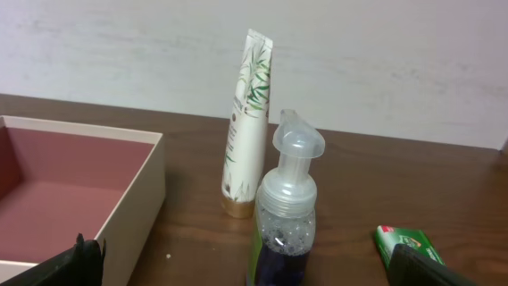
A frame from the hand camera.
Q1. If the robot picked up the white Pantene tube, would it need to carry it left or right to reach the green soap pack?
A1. right

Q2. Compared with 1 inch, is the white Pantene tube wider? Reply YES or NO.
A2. YES

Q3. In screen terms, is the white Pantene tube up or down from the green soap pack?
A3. up

